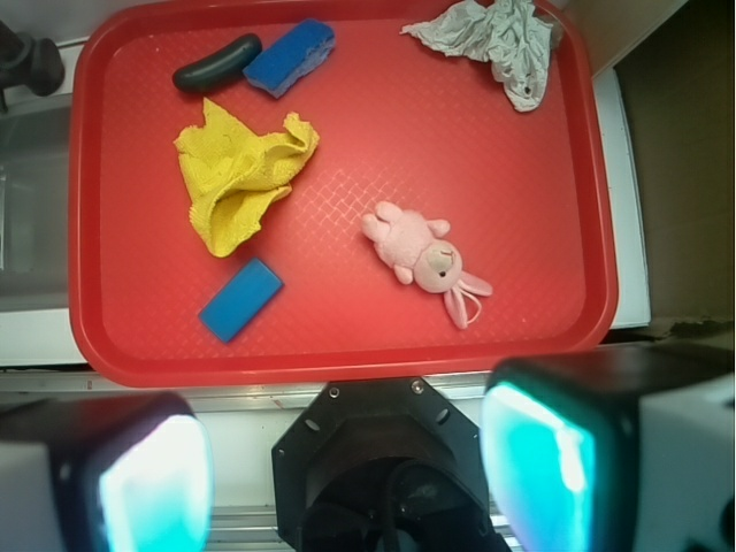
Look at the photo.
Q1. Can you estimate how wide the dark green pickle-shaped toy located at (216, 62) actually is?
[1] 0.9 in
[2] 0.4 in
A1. [1] 0.9 in

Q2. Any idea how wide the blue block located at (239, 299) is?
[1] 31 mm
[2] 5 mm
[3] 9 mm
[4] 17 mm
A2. [1] 31 mm

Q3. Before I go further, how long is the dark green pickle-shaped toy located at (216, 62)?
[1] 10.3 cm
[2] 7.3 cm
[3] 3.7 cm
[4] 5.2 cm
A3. [2] 7.3 cm

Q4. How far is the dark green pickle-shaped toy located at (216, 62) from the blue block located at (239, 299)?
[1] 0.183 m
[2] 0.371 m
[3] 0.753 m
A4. [1] 0.183 m

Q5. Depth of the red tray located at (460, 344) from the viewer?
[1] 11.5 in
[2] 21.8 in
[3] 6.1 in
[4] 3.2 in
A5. [1] 11.5 in

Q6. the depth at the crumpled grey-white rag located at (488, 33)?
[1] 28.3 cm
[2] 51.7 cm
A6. [1] 28.3 cm

